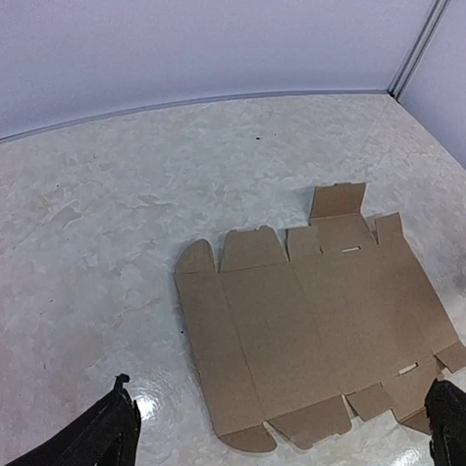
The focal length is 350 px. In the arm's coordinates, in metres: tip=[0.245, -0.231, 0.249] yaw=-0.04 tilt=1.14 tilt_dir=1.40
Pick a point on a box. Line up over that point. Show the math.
Box: at (322, 323)
Going straight down, the gripper lands at: (212, 448)
Offset right in the picture: about 0.118 m
Offset up in the picture: about 0.143 m
Picture right, in the arm's axes = (cos(yaw), sin(yaw)) = (cos(-0.04), sin(-0.04)) = (0.999, -0.040)
Picture up, in the arm's axes = (-sin(yaw), cos(yaw)) = (0.040, 0.999)
Move = offset right * picture right + offset up * picture up = 0.118 * (0.999, -0.040) + 0.143 * (0.040, 0.999) = (0.124, 0.138) m
Goal = tip + move = (0.245, -0.231) + (0.124, 0.138) = (0.369, -0.093) m
Distance to move = sqrt(0.124^2 + 0.138^2) = 0.186 m
Lined up to begin with (within 0.02 m)? 0.186 >= 0.02, so no
